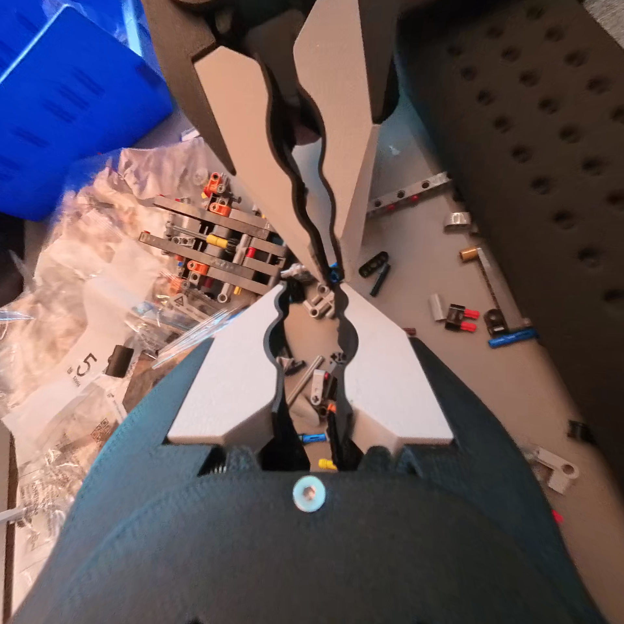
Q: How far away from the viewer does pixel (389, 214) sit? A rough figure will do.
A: 7 inches
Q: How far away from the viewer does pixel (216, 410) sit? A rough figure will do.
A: 3 inches
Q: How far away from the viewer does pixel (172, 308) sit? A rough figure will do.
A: 8 inches
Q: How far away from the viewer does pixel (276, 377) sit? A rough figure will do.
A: 3 inches
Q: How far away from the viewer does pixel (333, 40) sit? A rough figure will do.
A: 4 inches
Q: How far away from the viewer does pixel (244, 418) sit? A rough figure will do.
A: 3 inches
